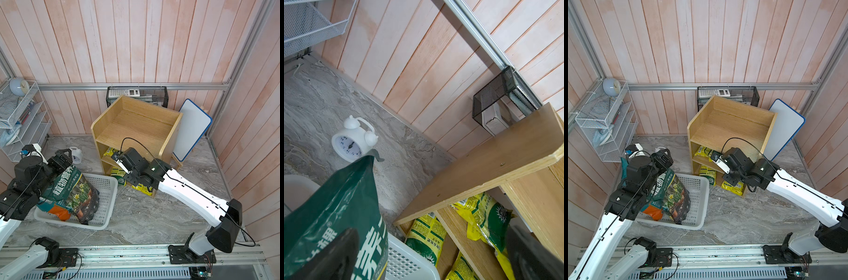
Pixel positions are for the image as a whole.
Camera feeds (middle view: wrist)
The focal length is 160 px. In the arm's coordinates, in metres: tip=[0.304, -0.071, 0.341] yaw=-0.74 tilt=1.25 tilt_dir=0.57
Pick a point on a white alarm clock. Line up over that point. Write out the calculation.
White alarm clock: at (354, 141)
Spot straight below the gripper: (325, 264)
Offset right in the image ≈ -0.037 m, after correcting for the viewing angle (in raw pixels, the point is right of the landing spot)
Offset up in the image ≈ 0.217 m
Image right, in the arm's axes = (cos(yaw), sin(yaw)) = (cos(-0.74), sin(-0.74)) = (0.738, -0.674)
Image up, in the arm's axes = (-sin(yaw), cos(yaw)) = (0.674, 0.738)
Move = offset right * image right + offset up * image up = -0.037 * (0.738, -0.674) + 0.217 * (0.674, 0.738) = (0.119, 0.185) m
Goal = tip + move = (0.304, -0.071) + (0.119, 0.185) = (0.423, 0.114) m
Length of the move = sqrt(0.119^2 + 0.185^2) = 0.220 m
Already lined up (within 0.02 m)? 0.220 >= 0.02, so no
